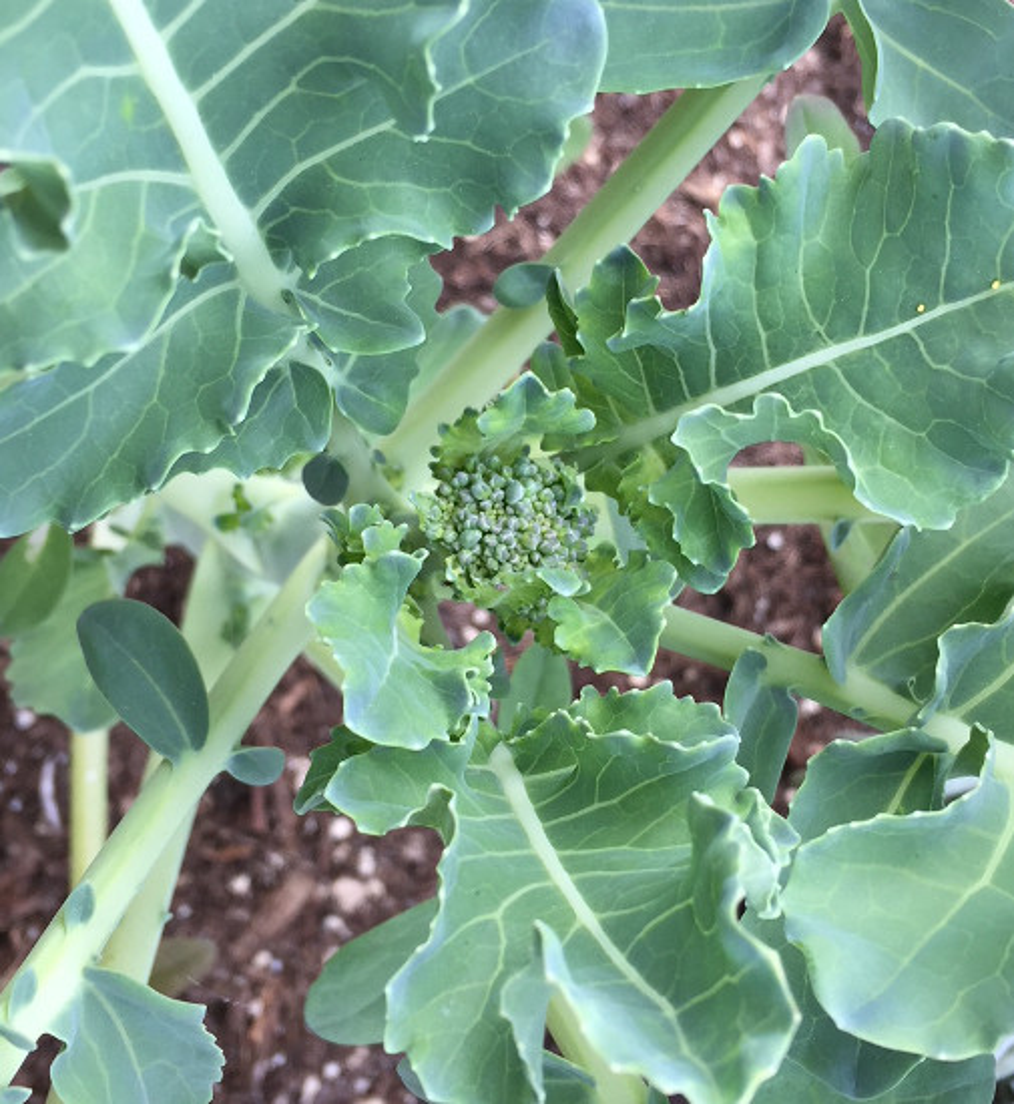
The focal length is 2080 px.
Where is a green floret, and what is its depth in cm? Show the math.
Position in the image: (507, 520)
Edges: (422, 526), (593, 512)
Apparent size = √((593 − 422)² + (526 − 512)²) = 172 px
Actual size ≈ 2.9 cm
Distance from the camera = focal length × actual size ÷ apparent size = 2080 × 2.9 ÷ 172 = 35.1 cm
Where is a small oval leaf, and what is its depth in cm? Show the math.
Position in the image: (145, 673)
Edges: (99, 603), (195, 747)
Apparent size = √((195 − 99)² + (747 − 603)²) = 173 px
Actual size ≈ 3.0 cm
Distance from the camera = focal length × actual size ÷ apparent size = 2080 × 3.0 ÷ 173 = 36.1 cm
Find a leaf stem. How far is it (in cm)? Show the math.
Position in the image: (573, 261)
Edges: (392, 462), (753, 77)
Apparent size = √((753 − 392)² + (462 − 77)²) = 528 px
Actual size ≈ 9.6 cm
Distance from the camera = focal length × actual size ÷ apparent size = 2080 × 9.6 ÷ 528 = 37.8 cm
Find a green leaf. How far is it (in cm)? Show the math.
Position in the image: (396, 653)
Edges: (348, 567), (444, 739)
Apparent size = √((444 − 348)² + (739 − 567)²) = 197 px
Actual size ≈ 3.1 cm
Distance from the camera = focal length × actual size ÷ apparent size = 2080 × 3.1 ÷ 197 = 32.7 cm
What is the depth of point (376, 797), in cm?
32.3
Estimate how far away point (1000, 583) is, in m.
0.38
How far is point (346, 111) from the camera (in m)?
0.31
